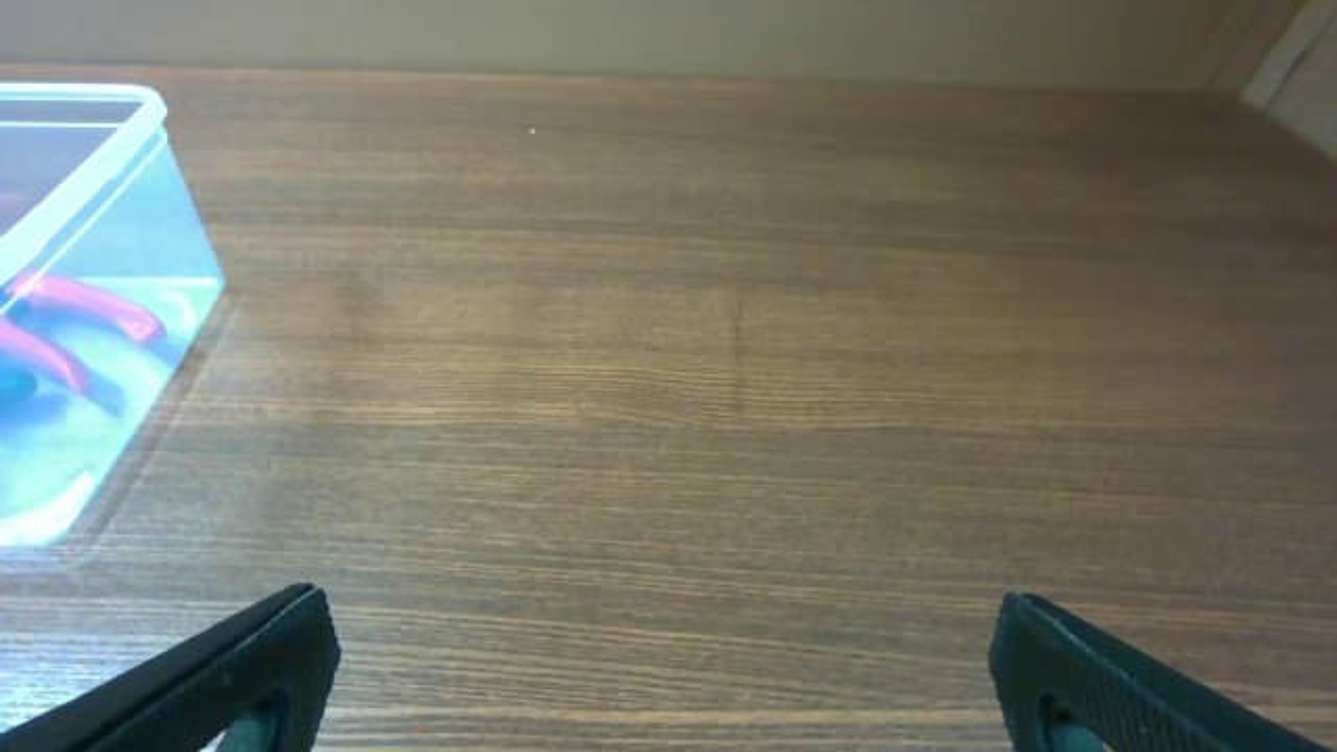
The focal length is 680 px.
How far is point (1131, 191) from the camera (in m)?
0.466
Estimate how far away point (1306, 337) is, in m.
0.360
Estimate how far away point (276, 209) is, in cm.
40.8
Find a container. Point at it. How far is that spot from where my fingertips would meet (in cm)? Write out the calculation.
Where the fingertips would meet: at (660, 622), depth ≈ 9.5 cm
Container: at (186, 220), depth ≈ 31.3 cm
Ahead = object depth - fingertip depth = 31.3 - 9.5 = 21.8 cm
Right of the fingertips ≈ -22.1 cm
Down from the fingertips ≈ -10.6 cm
Straight-line distance = √(ahead² + right² + down²) = √(21.8² + (-22.1)² + (-10.6)²) = 32.8 cm
